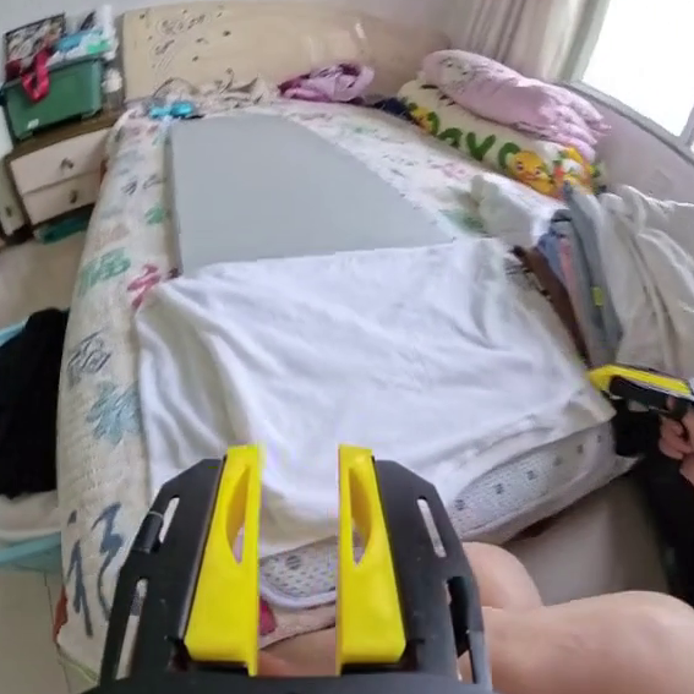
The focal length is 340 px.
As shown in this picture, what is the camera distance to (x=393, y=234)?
558 millimetres

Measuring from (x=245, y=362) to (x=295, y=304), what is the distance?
0.339 feet

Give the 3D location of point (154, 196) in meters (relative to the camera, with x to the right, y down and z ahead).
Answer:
(-0.375, -0.334, 0.623)

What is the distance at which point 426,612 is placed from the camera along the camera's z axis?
0.056 metres

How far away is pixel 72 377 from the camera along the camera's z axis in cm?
30.0

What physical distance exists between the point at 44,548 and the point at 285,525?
0.420 metres

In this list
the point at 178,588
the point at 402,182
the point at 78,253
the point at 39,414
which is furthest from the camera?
the point at 78,253

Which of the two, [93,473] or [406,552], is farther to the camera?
[93,473]

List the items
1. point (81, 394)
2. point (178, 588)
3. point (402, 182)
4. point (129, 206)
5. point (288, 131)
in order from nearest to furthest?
point (178, 588), point (81, 394), point (129, 206), point (402, 182), point (288, 131)

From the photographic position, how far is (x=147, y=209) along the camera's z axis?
22.75 inches

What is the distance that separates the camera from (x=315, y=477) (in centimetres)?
24.3

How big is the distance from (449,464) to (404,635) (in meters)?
0.246

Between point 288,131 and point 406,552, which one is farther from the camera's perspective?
point 288,131

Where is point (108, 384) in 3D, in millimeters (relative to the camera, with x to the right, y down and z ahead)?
(-234, 26, 287)

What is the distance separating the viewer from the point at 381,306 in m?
0.416

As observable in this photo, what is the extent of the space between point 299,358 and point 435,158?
107.1 centimetres

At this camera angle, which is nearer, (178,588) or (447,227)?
(178,588)

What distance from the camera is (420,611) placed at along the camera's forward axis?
5.7 cm

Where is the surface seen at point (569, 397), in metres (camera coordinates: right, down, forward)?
(0.288, 0.047, 0.395)

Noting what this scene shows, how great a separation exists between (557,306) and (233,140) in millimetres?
921

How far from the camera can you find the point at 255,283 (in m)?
0.407

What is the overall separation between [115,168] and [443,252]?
891 millimetres

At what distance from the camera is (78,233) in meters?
1.328
